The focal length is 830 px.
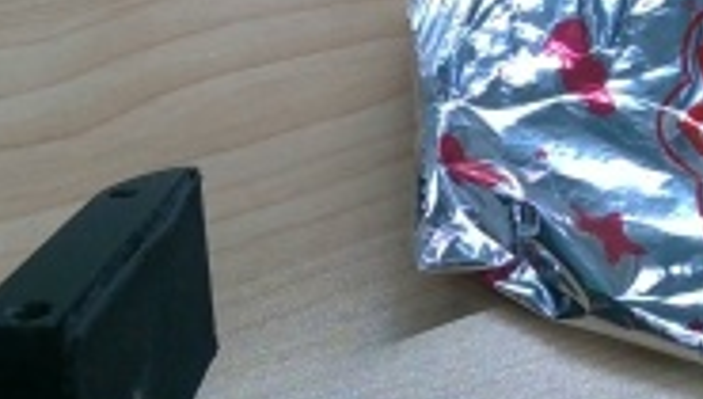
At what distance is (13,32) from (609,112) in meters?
0.123

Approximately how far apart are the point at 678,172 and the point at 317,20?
0.084m

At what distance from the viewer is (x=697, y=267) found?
0.135 meters

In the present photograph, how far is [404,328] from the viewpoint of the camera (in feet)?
0.462

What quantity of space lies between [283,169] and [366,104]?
0.023 meters

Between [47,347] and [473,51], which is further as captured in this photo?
[473,51]

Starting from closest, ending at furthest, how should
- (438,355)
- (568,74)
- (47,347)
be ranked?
(47,347) < (438,355) < (568,74)

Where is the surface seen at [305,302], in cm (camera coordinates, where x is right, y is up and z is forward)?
(-0.8, -1.8, 14.4)

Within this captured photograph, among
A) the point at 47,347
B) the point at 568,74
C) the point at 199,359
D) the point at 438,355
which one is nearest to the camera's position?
the point at 47,347

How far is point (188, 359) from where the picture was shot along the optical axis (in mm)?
98

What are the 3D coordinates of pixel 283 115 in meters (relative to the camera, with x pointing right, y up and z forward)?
(-0.013, 0.017, 0.168)

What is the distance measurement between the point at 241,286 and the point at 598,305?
2.41 inches

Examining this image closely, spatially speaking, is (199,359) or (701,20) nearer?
(199,359)

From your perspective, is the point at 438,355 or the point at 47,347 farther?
the point at 438,355

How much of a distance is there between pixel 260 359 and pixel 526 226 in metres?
0.050

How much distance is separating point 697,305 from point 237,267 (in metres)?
0.079

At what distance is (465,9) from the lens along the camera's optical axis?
6.24 inches

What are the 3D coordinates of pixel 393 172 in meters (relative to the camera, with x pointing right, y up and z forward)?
(0.008, 0.005, 0.160)

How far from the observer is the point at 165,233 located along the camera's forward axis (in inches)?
3.60

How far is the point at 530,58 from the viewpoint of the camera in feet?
0.521

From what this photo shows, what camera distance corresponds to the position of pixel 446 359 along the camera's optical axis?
13.7 centimetres

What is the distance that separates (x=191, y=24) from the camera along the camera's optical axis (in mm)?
183

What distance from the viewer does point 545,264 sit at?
0.136 metres
